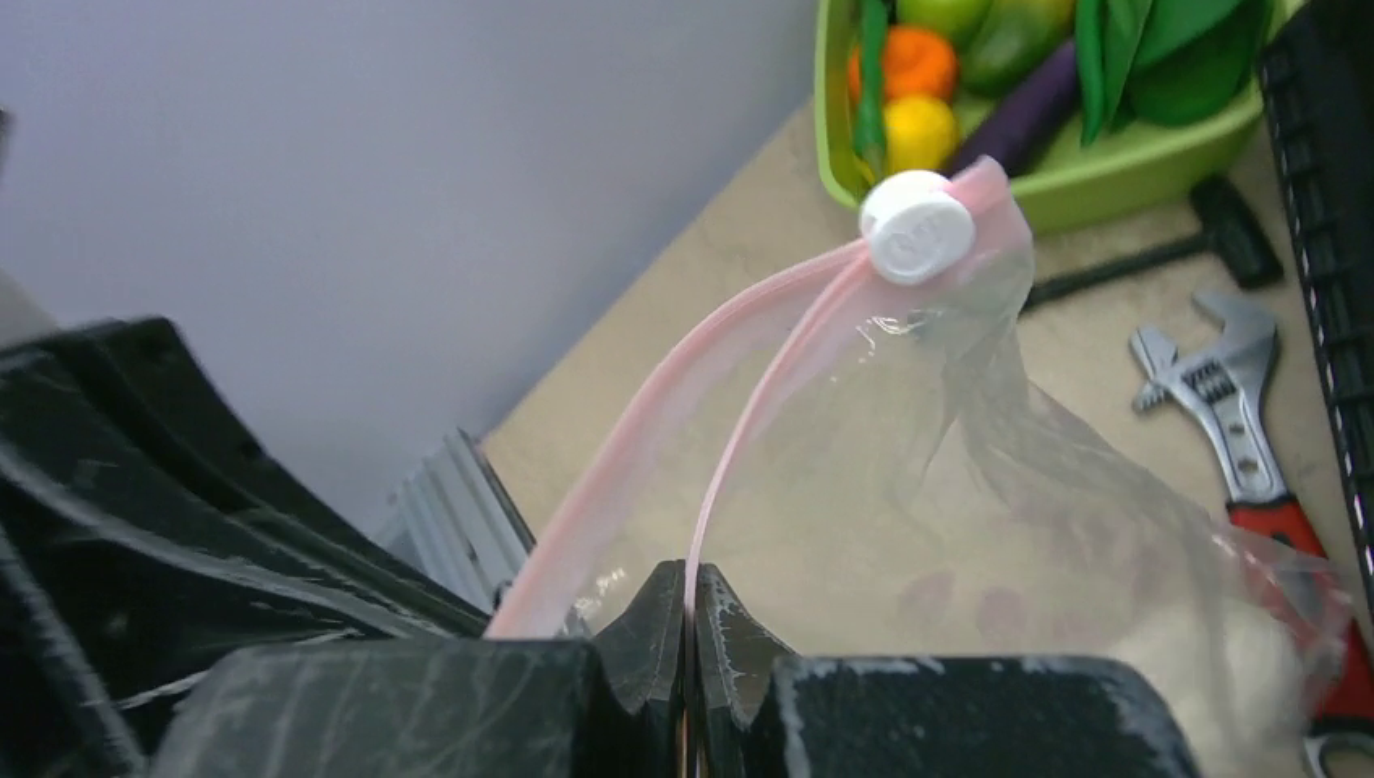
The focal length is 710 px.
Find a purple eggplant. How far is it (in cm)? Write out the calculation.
Location: (1032, 112)
Edges: (1000, 100), (1047, 143)
Size in pixels = sqrt((1047 - 1000)^2 + (143 - 100)^2) = 64 px
Real size: about 4.5 cm
Depth = focal length * real size / size in pixels = 710 * 4.5 / 64 = 49.9 cm
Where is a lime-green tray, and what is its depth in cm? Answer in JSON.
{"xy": [1138, 169], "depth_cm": 39.9}
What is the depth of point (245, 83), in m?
0.443
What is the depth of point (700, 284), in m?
0.617
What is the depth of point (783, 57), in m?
0.648
